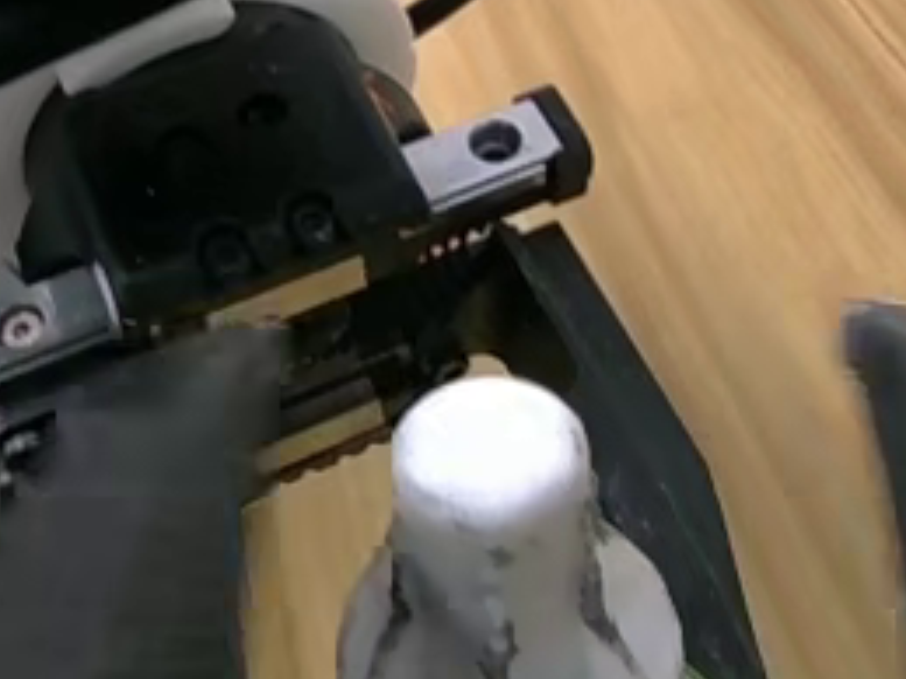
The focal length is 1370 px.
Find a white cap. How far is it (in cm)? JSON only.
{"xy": [512, 635], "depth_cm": 9.3}
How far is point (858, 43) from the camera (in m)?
0.41
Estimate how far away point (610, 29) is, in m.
0.44
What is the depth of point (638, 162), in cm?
39.6
